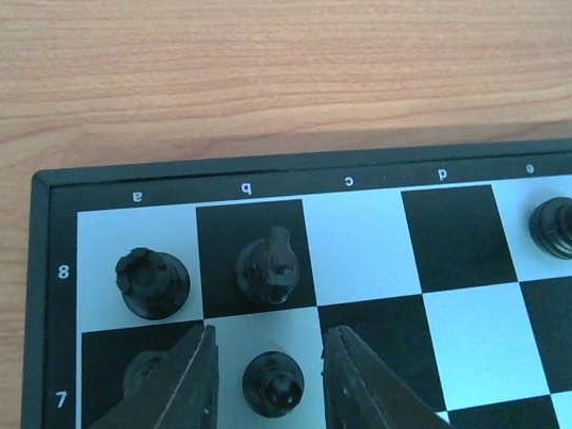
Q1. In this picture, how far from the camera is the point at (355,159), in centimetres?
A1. Around 13.2 cm

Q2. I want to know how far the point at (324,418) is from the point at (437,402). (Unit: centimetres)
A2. Around 3.2 cm

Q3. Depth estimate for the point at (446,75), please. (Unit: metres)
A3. Around 0.167 m

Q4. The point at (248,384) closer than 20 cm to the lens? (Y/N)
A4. Y

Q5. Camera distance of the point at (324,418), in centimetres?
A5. Around 11.0 cm

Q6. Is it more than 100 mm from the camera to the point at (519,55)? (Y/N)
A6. Y

